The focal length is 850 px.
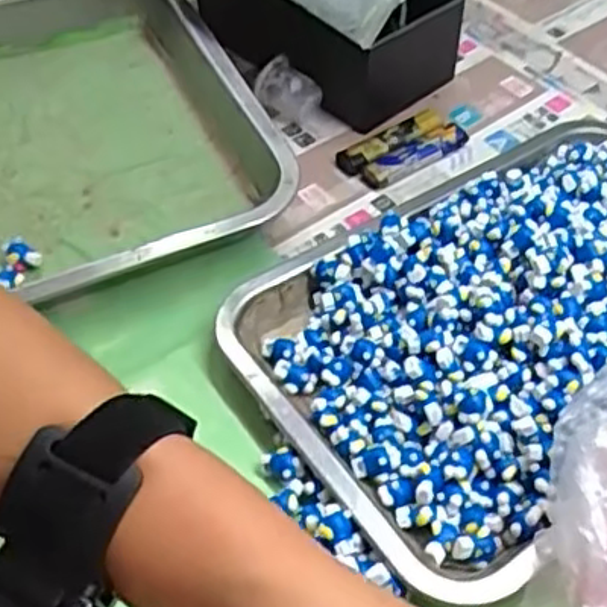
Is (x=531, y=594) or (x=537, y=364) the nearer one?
(x=531, y=594)

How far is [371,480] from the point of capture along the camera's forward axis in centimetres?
39.3

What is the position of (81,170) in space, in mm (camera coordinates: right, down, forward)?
(-144, -87, 565)

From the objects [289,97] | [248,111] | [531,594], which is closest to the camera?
[531,594]

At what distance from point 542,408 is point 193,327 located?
19.5cm

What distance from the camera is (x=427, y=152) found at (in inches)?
21.85

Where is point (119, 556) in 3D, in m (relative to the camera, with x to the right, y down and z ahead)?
(-0.053, 0.073, 0.257)

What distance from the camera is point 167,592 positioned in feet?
0.846

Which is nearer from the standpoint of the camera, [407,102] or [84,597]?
[84,597]

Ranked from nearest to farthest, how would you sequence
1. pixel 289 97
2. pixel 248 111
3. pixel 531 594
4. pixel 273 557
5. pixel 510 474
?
pixel 273 557, pixel 531 594, pixel 510 474, pixel 248 111, pixel 289 97

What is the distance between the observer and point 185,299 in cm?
49.5

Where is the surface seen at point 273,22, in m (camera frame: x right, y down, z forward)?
(-0.020, -0.191, 0.570)

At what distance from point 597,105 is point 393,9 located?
0.535 ft

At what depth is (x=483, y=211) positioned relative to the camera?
1.514 feet

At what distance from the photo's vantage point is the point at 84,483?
0.256 meters

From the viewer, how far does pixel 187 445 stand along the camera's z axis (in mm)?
277

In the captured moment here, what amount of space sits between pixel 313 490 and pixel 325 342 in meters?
0.085

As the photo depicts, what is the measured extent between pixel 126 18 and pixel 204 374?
326 mm

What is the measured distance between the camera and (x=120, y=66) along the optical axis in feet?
2.092

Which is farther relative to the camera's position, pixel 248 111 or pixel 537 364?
pixel 248 111

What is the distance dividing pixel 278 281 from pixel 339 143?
0.516 ft

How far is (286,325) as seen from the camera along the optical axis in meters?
0.472

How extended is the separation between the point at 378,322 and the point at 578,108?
263 millimetres
